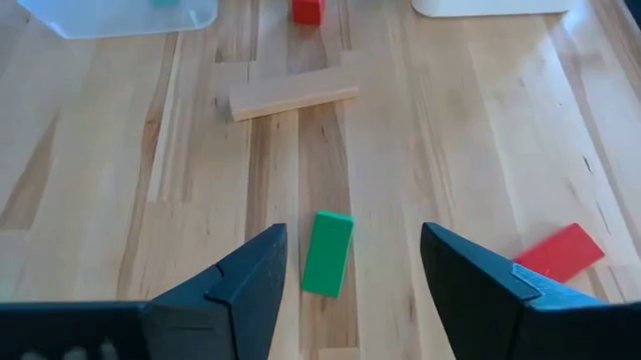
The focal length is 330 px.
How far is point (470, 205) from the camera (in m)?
0.275
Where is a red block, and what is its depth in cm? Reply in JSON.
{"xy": [566, 254], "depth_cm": 24.5}
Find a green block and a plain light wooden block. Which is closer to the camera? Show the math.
Green block: pixel (326, 266), depth: about 24.9 cm
Plain light wooden block: pixel (272, 96), depth: about 30.7 cm
Depths: 24.9 < 30.7
Closer: green block
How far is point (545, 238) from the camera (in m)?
0.263
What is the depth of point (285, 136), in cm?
30.3
